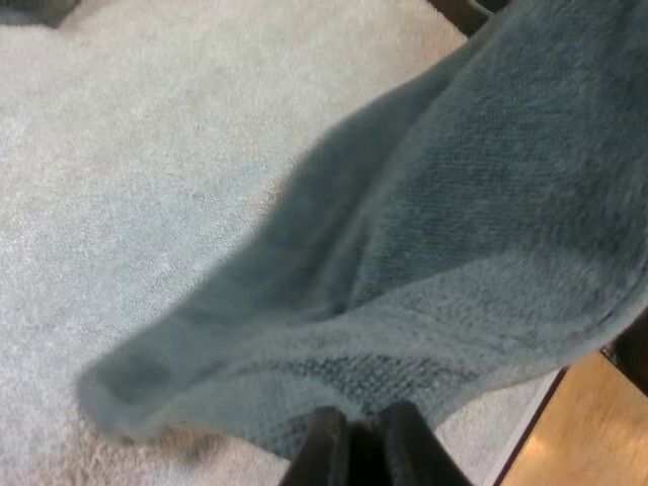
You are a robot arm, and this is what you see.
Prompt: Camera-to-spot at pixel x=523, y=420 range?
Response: 41.6 cm.

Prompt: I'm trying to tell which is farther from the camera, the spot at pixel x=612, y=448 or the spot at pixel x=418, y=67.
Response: The spot at pixel x=418, y=67.

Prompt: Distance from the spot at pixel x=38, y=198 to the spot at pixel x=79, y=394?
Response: 12.6 cm.

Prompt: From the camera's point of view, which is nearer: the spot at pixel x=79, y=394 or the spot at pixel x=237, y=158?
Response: The spot at pixel x=79, y=394.

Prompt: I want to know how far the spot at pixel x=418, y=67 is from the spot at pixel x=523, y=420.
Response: 30.6 cm.

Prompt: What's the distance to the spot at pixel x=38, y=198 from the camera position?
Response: 36.7 cm.

